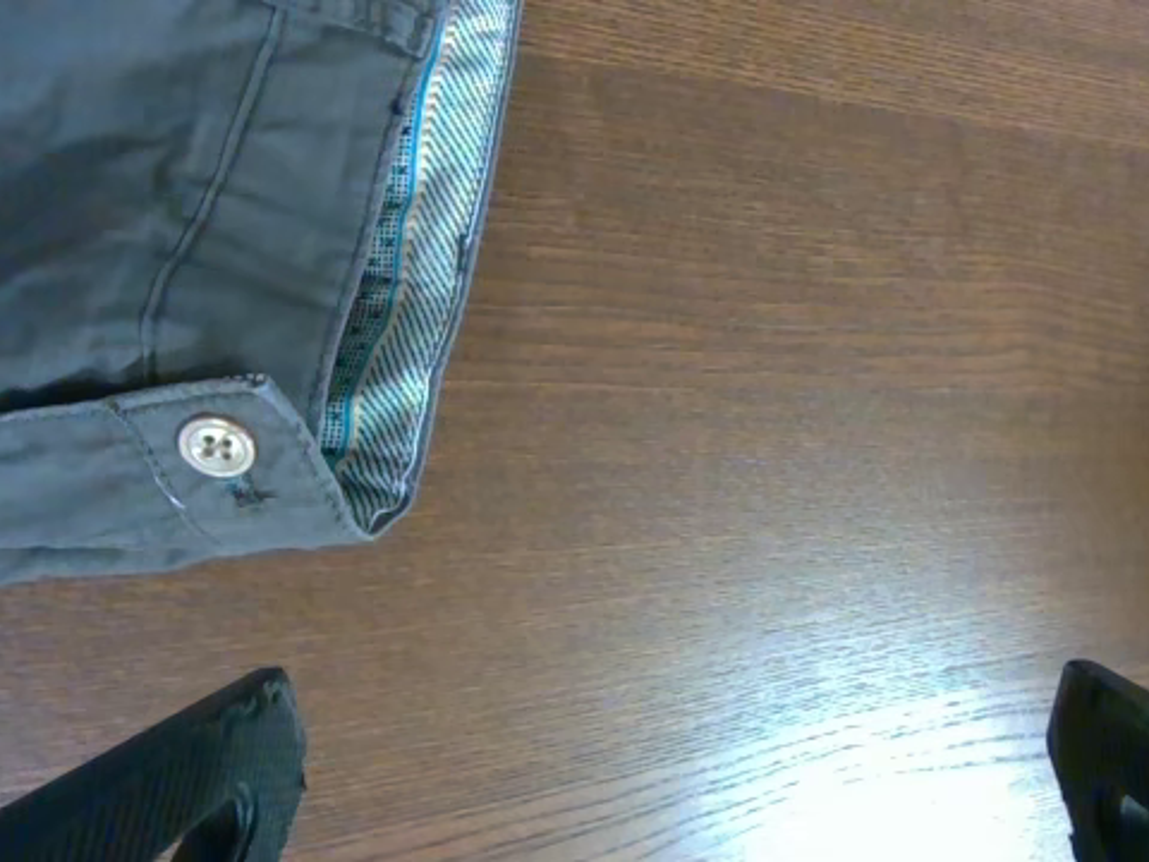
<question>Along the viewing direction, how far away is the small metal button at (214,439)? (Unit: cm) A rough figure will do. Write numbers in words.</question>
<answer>seventeen centimetres</answer>
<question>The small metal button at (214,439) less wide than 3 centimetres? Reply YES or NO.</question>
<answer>YES</answer>
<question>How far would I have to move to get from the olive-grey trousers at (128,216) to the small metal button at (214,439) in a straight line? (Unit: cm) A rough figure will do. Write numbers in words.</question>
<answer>six centimetres</answer>
